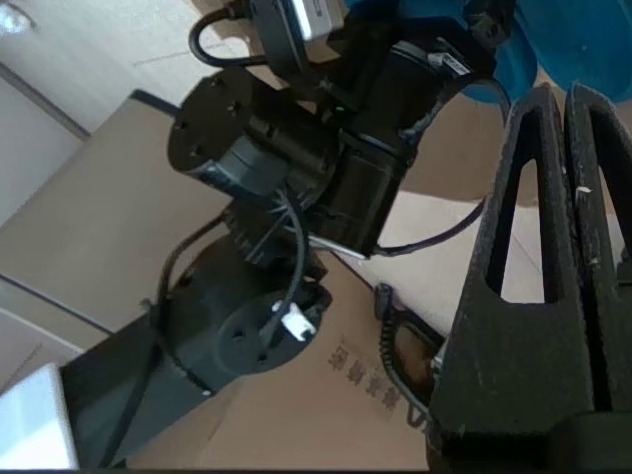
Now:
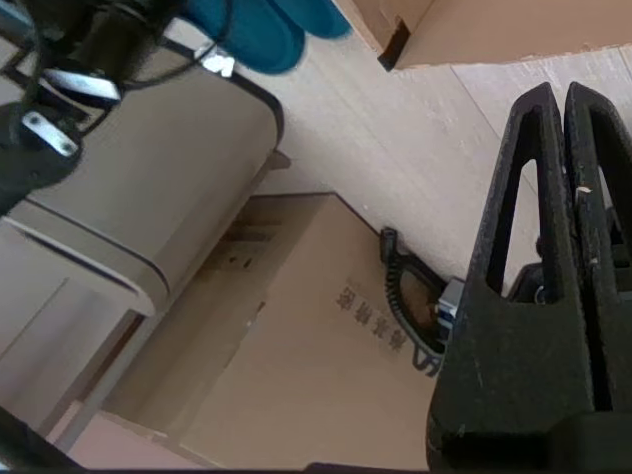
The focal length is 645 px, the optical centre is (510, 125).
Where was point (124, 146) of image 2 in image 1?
[106, 213]
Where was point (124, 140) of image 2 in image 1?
[106, 206]
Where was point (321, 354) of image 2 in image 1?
[311, 418]
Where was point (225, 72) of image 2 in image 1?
hidden
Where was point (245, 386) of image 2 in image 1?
[231, 459]
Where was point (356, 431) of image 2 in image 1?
out of view
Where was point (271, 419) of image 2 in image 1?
out of view
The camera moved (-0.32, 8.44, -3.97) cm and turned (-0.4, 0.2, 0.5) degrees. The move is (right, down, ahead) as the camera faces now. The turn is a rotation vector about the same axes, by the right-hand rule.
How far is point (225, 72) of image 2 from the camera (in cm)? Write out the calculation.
Match in image 1: hidden, so can't triangulate
Estimated depth ≈ 93.4 cm
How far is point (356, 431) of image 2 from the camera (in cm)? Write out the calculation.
Match in image 1: out of view, so can't triangulate
Estimated depth ≈ 107.4 cm
